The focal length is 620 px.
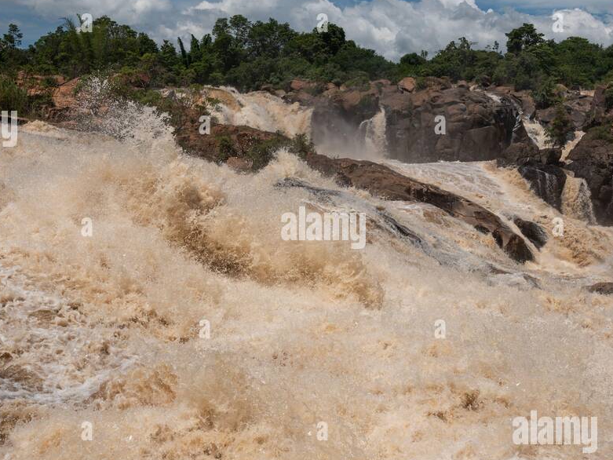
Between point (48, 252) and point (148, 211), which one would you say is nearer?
point (48, 252)

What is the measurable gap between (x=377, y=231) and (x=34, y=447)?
25.6ft

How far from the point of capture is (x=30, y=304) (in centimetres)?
656

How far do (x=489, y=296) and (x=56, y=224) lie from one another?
6370mm

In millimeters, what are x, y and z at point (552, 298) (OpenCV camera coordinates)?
(4219, 1178, 10416)

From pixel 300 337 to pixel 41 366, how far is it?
283cm

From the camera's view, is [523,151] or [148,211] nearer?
[148,211]

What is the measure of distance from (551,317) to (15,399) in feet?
24.4

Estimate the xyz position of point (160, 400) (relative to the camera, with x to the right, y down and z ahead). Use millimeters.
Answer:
(-1343, 1576, 5655)

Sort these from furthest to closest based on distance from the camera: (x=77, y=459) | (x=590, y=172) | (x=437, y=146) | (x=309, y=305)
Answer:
(x=437, y=146)
(x=590, y=172)
(x=309, y=305)
(x=77, y=459)

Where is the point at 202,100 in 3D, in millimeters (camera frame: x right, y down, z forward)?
(-3910, -4827, 23674)

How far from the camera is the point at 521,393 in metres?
6.22

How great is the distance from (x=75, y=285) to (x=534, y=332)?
19.1 feet

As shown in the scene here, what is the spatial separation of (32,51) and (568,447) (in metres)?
36.9

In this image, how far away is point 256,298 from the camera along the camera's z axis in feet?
27.5

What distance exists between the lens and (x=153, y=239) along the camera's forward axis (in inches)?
348

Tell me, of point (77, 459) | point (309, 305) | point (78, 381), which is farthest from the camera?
point (309, 305)

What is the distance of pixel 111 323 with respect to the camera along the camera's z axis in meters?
6.78

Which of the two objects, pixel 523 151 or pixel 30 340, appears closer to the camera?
pixel 30 340

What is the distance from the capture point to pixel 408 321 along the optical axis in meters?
8.03

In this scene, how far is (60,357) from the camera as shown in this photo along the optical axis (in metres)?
6.01

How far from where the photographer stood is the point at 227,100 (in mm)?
25239

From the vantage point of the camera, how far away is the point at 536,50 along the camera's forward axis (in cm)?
3701
